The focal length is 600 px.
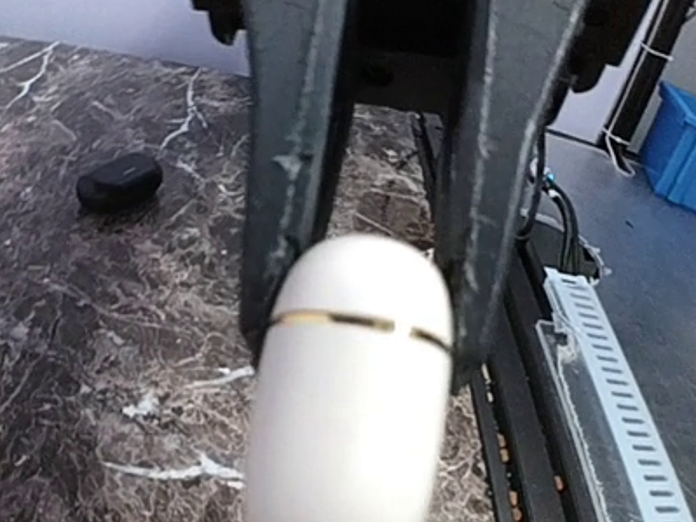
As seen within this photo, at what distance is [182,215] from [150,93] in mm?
209

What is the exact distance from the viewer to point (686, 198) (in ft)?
2.148

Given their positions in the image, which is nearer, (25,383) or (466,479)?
(25,383)

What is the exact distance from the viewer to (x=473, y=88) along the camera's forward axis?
0.078 metres

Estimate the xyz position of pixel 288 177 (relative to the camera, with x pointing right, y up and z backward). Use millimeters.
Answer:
(-8, 11, -75)

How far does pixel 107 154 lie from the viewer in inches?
16.85

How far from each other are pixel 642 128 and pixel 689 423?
1.674 ft

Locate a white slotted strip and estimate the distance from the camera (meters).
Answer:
[625, 433], 0.322 meters

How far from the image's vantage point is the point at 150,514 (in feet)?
0.724

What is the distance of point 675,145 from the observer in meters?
0.634

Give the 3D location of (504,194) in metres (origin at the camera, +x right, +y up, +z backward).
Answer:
(0.020, 0.009, -0.076)

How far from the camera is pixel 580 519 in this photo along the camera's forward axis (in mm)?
268

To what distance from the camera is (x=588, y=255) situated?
0.489 m

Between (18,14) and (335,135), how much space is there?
754 mm

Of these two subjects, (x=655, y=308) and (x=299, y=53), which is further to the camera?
(x=655, y=308)

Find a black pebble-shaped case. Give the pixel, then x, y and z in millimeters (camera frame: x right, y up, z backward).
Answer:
(121,180), at (-147, 52, -367)

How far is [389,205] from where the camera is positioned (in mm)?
471

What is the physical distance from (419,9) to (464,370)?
0.264 feet

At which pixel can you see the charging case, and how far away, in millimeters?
(342, 442), 57 millimeters

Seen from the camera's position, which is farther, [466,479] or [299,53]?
[466,479]
